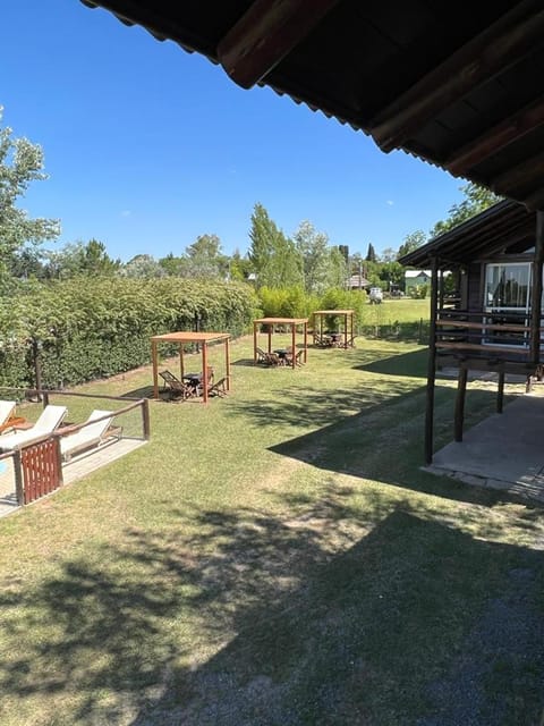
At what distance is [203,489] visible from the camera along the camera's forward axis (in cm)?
782

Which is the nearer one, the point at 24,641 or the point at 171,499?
the point at 24,641

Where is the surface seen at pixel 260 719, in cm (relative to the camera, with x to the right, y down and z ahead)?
(-8, 253, 347)

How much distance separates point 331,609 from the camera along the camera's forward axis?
15.5 ft

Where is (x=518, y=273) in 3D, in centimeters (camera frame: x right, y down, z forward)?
(725, -262, 1440)

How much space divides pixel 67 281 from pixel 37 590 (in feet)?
50.4

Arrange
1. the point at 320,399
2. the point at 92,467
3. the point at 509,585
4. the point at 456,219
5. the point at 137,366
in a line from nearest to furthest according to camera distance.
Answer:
the point at 509,585 < the point at 92,467 < the point at 320,399 < the point at 137,366 < the point at 456,219

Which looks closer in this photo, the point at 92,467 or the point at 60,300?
the point at 92,467

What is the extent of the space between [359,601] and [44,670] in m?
2.85

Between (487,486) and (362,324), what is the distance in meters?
26.2

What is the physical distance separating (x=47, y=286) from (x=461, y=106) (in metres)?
16.4

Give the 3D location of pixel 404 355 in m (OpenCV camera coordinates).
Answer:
(6.50, -0.36, 24.11)

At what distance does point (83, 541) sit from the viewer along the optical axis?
619 cm

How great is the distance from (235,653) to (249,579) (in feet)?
3.74

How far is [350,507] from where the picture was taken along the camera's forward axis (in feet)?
23.2

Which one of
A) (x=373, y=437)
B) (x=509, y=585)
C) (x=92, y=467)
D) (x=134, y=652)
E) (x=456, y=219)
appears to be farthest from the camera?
(x=456, y=219)

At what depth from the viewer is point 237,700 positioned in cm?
367

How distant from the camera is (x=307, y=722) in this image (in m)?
3.44

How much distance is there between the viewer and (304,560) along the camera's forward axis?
222 inches

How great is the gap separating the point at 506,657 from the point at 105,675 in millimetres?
3262

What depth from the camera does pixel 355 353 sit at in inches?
988

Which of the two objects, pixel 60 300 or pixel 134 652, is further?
pixel 60 300

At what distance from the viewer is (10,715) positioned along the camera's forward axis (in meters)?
3.57
